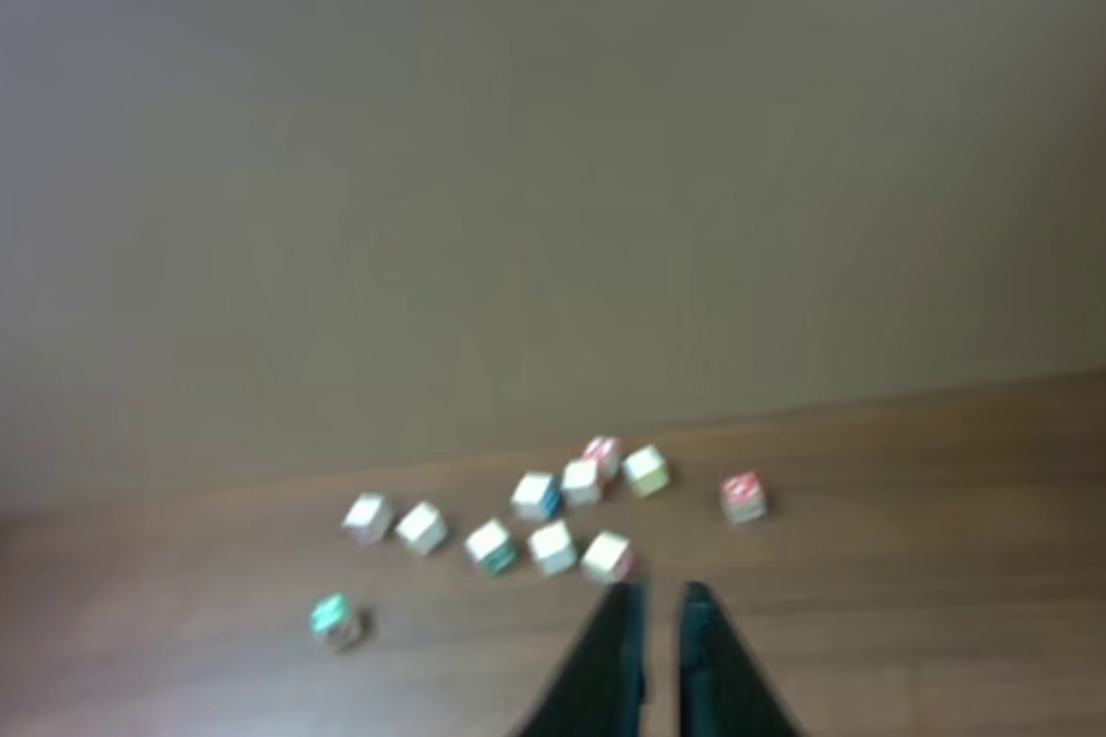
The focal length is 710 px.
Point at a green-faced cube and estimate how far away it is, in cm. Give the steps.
Position in the image: (333, 615)
Endpoints: (323, 599), (346, 646)
Span in the image = sqrt((346 - 323)^2 + (646 - 599)^2) = 52 px
True span: about 4.7 cm
Depth = focal length * true span / span in the image = 710 * 4.7 / 52 = 64.2 cm
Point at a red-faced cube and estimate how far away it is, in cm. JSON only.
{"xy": [742, 490], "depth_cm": 65.6}
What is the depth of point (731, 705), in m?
0.062
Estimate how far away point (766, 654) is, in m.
0.561
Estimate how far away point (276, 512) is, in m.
0.783
